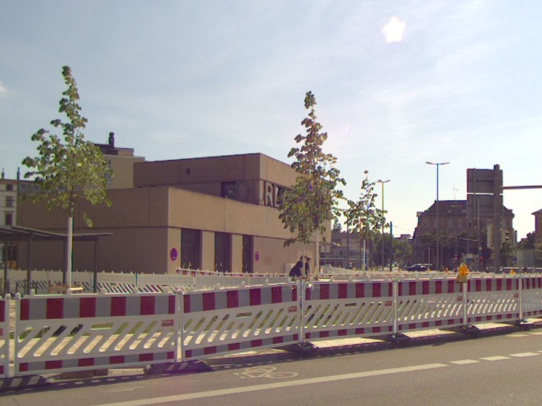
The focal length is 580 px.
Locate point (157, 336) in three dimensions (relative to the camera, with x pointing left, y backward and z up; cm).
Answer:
(211, -1058, -238)

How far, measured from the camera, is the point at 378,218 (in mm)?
28468

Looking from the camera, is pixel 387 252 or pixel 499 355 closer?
pixel 499 355

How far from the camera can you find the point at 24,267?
23630 millimetres

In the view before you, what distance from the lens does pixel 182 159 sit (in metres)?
35.9

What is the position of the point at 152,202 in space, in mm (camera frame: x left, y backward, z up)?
(5217, -25454, 16)

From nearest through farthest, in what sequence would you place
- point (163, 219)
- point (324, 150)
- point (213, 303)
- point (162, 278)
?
point (213, 303) < point (324, 150) < point (162, 278) < point (163, 219)

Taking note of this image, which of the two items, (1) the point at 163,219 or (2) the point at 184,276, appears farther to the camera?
(1) the point at 163,219

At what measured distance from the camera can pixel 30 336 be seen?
1096 centimetres

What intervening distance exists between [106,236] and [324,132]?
1407 centimetres

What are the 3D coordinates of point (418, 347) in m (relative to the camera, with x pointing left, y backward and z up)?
(-2.60, -10.03, -2.44)

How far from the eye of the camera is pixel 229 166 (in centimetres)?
3440

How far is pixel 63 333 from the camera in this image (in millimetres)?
11402

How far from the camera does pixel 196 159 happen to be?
35.5 m

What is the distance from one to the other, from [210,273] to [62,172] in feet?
32.8

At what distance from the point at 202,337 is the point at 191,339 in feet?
0.89

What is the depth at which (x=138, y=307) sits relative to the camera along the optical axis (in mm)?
7728

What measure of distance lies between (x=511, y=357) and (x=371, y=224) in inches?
779

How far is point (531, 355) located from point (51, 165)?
10.1 m

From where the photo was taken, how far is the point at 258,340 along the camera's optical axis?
8805 mm

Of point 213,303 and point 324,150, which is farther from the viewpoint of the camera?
point 324,150

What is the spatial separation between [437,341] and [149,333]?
212 inches

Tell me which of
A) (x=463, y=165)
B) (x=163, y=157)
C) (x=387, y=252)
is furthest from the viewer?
(x=387, y=252)
